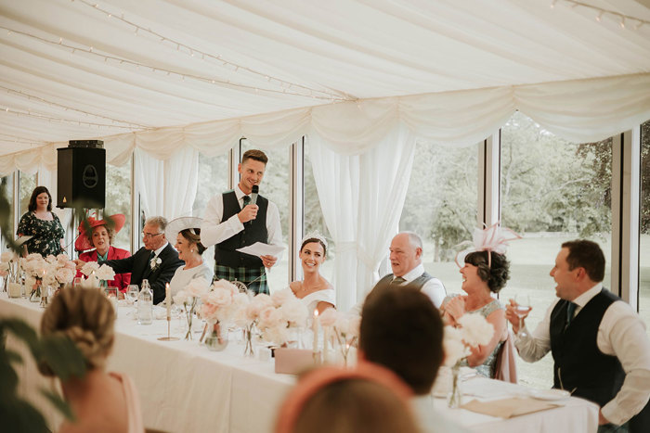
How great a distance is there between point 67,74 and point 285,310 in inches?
154

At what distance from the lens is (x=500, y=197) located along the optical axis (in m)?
5.23

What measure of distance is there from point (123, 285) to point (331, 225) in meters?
1.93

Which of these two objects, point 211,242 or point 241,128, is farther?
point 241,128

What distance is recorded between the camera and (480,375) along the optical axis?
2.89m

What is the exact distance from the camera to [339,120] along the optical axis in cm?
576

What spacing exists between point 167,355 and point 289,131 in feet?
10.9

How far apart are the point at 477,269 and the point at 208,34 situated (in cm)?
222

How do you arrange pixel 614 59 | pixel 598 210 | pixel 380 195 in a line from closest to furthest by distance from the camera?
pixel 614 59
pixel 598 210
pixel 380 195

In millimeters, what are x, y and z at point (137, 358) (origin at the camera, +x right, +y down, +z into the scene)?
(-1001, 760, 3551)

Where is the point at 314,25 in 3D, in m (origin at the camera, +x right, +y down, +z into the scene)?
(-0.06, -1.09, 3.79)

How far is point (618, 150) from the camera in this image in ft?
14.5

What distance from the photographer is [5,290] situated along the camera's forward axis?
18.6 ft

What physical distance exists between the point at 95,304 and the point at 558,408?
1.66 meters

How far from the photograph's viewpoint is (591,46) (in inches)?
139

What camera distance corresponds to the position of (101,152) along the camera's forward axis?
7.06m

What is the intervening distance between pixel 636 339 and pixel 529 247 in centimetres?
240

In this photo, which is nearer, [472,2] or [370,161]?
[472,2]

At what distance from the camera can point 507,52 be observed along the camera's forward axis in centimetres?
381

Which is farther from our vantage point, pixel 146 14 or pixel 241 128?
pixel 241 128

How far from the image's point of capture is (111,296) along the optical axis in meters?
4.62

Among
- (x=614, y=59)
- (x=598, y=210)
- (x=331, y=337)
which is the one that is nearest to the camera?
(x=331, y=337)

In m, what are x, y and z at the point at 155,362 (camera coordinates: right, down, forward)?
(-0.87, 0.75, 3.40)
